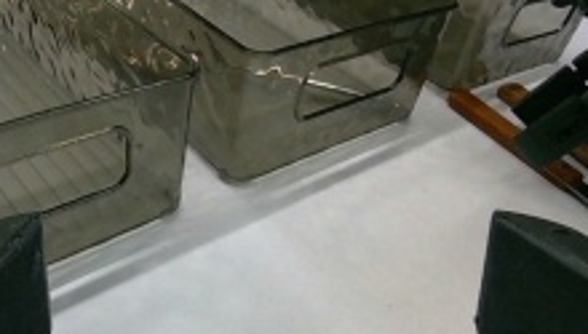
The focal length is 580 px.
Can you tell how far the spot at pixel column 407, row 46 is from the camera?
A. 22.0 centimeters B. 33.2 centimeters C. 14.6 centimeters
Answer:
B
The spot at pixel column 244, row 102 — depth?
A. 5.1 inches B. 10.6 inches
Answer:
B
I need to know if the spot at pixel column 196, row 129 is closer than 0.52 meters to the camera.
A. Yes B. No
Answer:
A
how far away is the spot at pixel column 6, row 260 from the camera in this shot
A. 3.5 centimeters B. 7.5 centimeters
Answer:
B
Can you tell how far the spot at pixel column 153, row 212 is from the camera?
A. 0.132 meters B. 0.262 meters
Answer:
B
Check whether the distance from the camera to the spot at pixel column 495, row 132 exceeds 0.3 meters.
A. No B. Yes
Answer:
B
